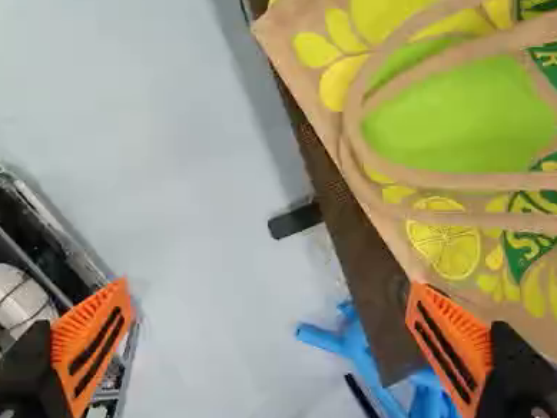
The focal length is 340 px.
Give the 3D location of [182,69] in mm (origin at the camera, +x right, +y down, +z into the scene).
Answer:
(-281, -402, 991)

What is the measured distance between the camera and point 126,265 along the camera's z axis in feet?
3.423

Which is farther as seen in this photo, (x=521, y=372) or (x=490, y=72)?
(x=490, y=72)

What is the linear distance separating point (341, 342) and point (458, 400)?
117.8cm

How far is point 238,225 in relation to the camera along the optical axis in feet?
3.678

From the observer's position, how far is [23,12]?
0.858m

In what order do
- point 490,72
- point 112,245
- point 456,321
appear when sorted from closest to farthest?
point 456,321 < point 490,72 < point 112,245

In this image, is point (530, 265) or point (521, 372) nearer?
point (521, 372)

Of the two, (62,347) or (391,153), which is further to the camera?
(391,153)

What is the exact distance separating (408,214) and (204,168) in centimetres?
75.6

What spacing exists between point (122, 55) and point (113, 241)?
53.3cm

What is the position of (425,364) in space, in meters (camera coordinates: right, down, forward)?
(0.249, 0.266, 0.583)

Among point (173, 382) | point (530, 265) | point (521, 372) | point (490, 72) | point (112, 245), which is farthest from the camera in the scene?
point (173, 382)

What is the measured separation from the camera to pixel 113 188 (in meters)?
0.994

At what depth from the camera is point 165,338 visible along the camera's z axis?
112.2 cm

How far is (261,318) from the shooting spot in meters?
1.207

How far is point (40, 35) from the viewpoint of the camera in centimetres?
87.7

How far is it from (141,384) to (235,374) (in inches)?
12.67

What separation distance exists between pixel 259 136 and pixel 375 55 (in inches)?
30.70

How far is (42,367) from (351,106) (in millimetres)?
358

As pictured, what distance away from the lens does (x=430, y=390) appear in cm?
135.0

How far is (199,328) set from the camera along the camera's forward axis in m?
1.149

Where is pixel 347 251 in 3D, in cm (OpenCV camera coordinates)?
(9.9, 6.3, 50.6)
